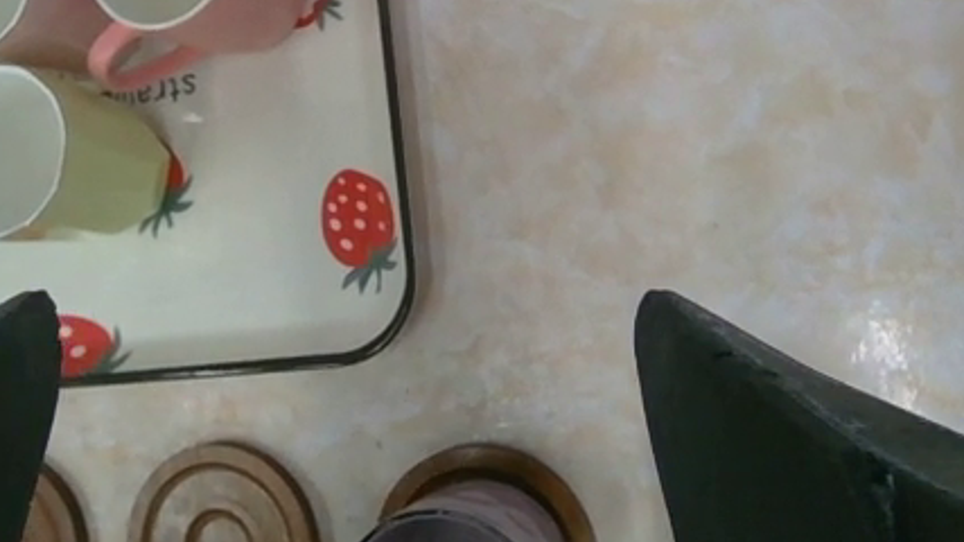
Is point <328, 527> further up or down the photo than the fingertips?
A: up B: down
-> B: down
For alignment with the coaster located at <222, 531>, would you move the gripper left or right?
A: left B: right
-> A: left
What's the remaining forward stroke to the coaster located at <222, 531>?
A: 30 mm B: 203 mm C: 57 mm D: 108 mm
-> D: 108 mm
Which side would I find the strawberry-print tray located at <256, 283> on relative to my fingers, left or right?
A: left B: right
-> A: left
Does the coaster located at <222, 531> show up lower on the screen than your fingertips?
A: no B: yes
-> B: yes
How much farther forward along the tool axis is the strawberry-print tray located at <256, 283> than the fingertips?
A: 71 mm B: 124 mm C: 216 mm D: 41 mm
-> C: 216 mm
